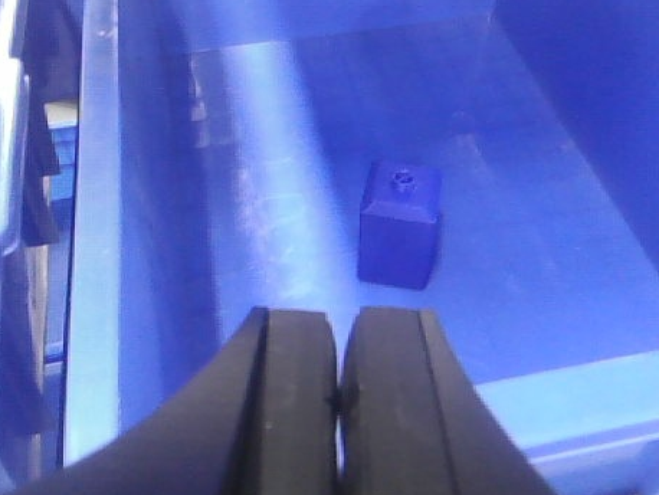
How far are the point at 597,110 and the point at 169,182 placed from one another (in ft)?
0.99

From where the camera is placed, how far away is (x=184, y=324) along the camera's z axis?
0.43m

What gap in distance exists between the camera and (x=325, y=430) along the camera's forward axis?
0.09m

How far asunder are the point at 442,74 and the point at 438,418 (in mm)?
543

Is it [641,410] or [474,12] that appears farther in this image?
[474,12]

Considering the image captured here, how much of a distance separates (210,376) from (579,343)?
0.38 m

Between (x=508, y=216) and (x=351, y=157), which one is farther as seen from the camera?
(x=351, y=157)

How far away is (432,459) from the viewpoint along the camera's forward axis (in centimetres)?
8.2

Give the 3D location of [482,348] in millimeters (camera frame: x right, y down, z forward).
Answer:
(91, 60, 434)

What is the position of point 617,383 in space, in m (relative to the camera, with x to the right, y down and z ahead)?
(0.096, 0.045, 0.245)

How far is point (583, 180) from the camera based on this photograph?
1.692 feet

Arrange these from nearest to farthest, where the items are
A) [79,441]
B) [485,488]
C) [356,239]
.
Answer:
[485,488], [79,441], [356,239]

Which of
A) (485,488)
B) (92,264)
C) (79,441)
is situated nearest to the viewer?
(485,488)

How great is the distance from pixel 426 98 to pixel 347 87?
0.217ft

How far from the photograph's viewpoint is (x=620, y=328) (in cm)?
44.1

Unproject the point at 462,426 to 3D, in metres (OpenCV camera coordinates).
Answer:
(0.016, 0.021, 0.087)

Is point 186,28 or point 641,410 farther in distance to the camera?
point 186,28

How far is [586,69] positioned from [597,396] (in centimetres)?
33.5

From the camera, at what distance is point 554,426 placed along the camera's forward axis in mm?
234

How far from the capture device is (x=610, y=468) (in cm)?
32.8

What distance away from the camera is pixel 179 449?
0.08 metres

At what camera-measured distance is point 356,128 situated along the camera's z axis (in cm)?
55.9

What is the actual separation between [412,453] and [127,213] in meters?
0.24
